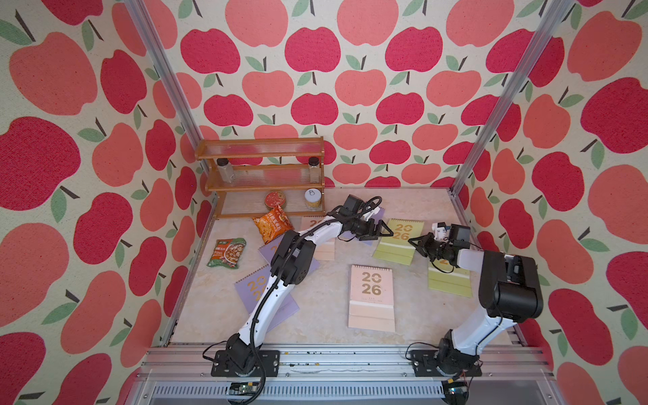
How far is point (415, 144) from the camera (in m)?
1.092
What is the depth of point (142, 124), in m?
0.737
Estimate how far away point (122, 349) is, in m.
0.677
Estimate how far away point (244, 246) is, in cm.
102.0
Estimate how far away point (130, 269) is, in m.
0.700
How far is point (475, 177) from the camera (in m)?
1.114
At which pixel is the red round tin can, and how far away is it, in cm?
(273, 198), 113.5 cm
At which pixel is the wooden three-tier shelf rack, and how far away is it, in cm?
(248, 177), 116.9 cm
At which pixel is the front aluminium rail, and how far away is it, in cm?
(519, 381), 75.7 cm
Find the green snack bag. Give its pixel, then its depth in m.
(228, 252), 0.980 m
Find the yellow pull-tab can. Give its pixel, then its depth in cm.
(312, 196), 111.7 cm
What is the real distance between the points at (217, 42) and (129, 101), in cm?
32.8
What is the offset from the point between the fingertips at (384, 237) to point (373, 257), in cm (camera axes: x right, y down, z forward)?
-4.0, 8.4, 1.5
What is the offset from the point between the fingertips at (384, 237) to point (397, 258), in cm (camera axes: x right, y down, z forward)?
4.7, 8.4, -0.7
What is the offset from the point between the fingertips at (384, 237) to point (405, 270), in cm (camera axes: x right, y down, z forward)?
7.6, 12.8, -2.3
